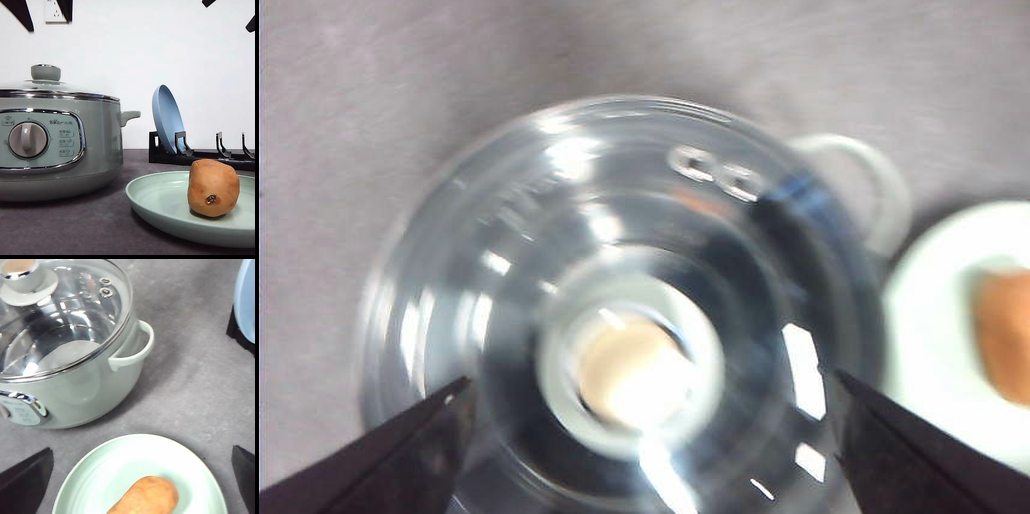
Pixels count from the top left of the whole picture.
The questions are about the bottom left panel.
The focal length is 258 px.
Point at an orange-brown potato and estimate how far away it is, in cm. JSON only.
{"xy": [141, 505], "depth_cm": 27.0}
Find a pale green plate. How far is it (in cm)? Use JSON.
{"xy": [98, 474], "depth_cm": 33.8}
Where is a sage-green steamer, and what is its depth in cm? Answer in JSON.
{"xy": [87, 391], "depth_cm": 31.4}
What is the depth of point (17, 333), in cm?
42.7
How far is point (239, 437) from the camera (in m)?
0.360
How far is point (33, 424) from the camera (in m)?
0.332
